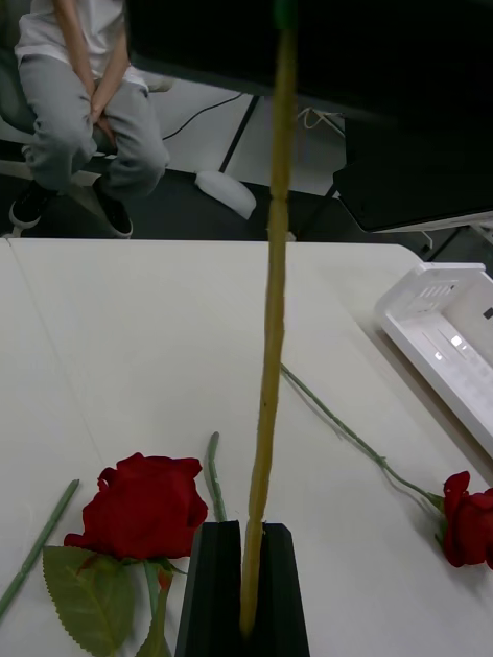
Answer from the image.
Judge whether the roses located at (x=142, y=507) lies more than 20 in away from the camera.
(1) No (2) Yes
1

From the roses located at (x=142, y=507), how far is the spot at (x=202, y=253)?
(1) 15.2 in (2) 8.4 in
1

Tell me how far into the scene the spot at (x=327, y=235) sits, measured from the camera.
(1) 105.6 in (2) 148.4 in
1

